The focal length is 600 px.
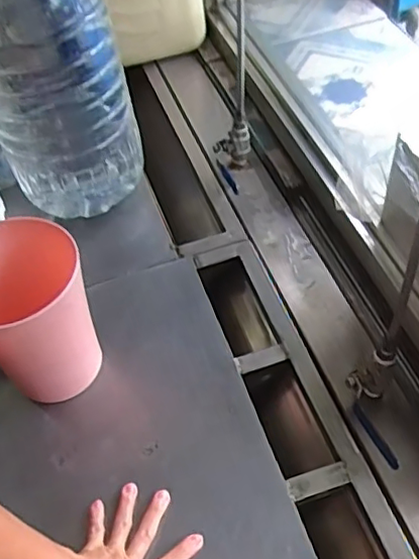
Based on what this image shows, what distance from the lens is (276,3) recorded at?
4.531 feet

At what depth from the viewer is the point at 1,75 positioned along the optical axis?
76.7 cm

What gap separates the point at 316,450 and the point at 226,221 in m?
0.406

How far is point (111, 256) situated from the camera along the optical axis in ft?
3.016

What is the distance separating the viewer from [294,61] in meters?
1.263

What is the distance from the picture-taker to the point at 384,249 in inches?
33.25

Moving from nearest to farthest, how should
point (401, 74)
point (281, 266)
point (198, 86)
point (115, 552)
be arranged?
point (115, 552)
point (281, 266)
point (401, 74)
point (198, 86)

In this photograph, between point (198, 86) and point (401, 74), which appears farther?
point (198, 86)

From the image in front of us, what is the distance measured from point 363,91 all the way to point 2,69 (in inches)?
26.93

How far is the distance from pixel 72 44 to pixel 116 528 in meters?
0.569

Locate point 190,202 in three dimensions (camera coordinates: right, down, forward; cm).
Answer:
(-3.2, -12.9, 102.9)

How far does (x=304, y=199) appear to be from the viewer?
3.245 ft

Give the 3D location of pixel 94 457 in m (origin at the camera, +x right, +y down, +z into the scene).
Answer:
(-0.135, 0.209, 0.694)

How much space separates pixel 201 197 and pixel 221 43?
1.503 ft

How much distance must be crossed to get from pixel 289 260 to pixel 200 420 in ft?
0.958

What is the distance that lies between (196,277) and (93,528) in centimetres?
37.5

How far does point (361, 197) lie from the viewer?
78.9 centimetres

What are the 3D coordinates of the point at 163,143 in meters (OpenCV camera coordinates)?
(-0.076, -0.224, 1.022)

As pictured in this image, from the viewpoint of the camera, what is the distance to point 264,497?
2.104 ft

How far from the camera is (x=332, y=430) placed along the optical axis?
703mm

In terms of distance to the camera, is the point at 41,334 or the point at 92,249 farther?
the point at 92,249

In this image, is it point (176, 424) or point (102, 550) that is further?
point (176, 424)

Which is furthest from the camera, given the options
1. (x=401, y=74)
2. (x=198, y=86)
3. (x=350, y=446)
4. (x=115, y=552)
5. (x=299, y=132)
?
(x=198, y=86)
